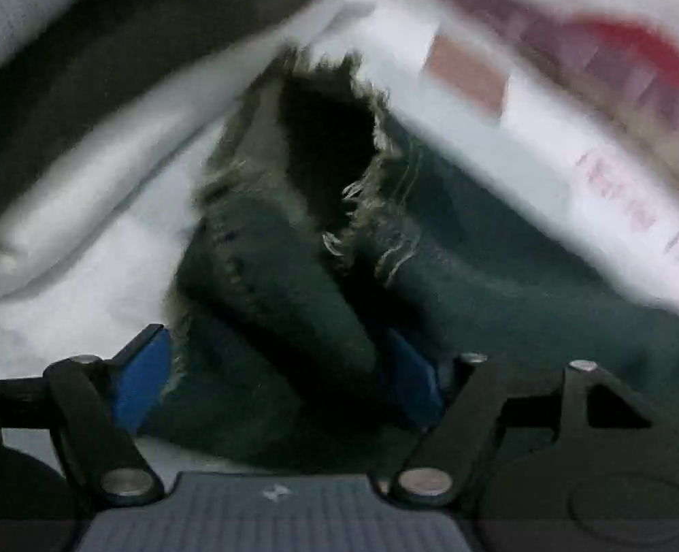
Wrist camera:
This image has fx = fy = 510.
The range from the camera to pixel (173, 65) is 15.1 cm.
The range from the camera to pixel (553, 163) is 34.2 cm.
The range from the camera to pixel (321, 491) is 6.2 cm.
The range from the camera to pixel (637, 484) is 5.9 cm.
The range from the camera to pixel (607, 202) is 35.8 cm.
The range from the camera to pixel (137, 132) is 16.4 cm.
